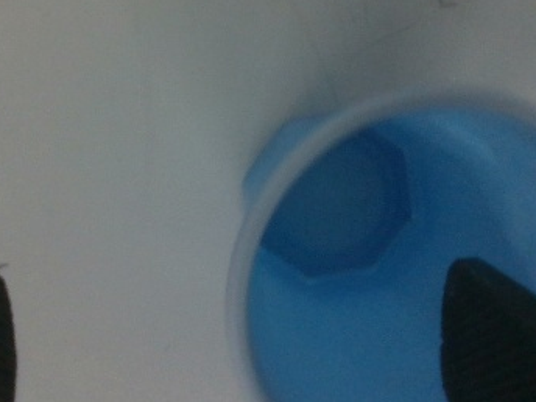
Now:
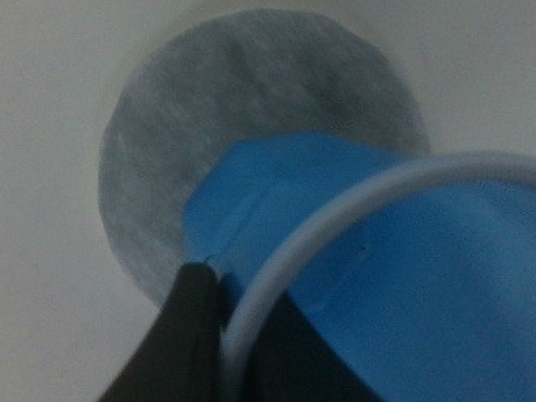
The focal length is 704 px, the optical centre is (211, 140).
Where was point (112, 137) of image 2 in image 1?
out of view
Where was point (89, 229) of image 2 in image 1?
out of view
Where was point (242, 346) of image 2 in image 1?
on the gripper
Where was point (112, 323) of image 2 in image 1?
out of view
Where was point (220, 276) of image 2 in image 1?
on the gripper
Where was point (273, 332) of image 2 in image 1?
on the gripper
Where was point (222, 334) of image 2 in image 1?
on the gripper
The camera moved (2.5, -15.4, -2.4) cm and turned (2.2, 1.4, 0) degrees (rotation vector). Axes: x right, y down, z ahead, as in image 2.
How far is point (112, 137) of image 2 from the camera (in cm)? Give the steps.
Match in image 1: out of view, so can't triangulate
Estimated depth ≈ 19.0 cm
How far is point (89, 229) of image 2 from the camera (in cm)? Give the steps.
Match in image 1: out of view, so can't triangulate
Estimated depth ≈ 19.3 cm
